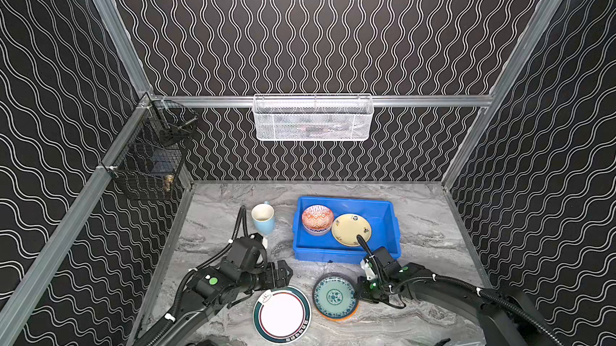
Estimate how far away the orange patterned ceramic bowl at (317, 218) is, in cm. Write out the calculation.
Edge pixels: (301, 218), (333, 218)
Real size: about 11.8 cm
Size in the image = 333 - 301 = 32 px
Focal length: about 270 px
Distance = focal length * real size / size in the image = 270 * 11.8 / 32 = 99.6 cm
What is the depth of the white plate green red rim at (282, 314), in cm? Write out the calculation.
Edge pixels: (255, 327), (308, 301)
Real size: about 17.9 cm
Size in the image = sqrt((308 - 255)^2 + (327 - 301)^2) = 59 px
Distance = focal length * real size / size in the image = 270 * 17.9 / 59 = 81.9 cm
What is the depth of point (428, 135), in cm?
108.7
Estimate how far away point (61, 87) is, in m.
0.60
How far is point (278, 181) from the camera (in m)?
1.25
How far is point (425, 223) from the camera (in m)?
1.09
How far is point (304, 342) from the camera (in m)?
0.81
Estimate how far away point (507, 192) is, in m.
0.89
